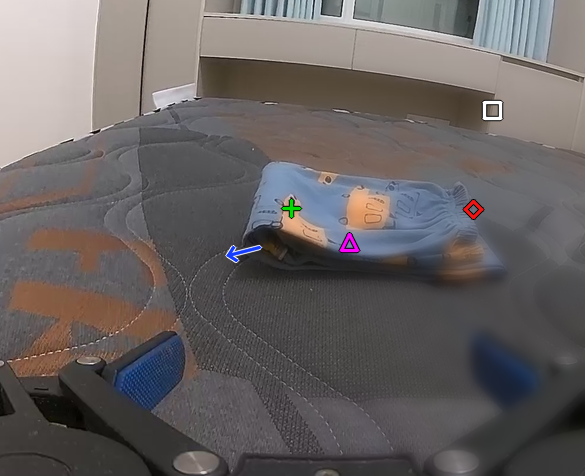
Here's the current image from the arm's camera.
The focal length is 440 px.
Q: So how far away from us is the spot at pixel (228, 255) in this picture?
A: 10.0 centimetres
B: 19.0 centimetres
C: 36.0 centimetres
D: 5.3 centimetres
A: C
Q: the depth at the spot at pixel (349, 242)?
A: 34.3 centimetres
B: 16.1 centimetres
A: A
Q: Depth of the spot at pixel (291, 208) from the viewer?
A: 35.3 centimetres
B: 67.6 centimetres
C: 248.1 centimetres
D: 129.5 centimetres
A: A
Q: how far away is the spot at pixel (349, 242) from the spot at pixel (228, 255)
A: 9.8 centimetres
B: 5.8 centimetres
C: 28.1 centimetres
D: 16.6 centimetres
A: A
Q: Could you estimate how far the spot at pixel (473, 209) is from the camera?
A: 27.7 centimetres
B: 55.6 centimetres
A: B
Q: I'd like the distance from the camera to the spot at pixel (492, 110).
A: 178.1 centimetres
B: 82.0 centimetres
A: A
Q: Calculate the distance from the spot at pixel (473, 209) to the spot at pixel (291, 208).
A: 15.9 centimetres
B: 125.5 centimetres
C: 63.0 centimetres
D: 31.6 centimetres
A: D
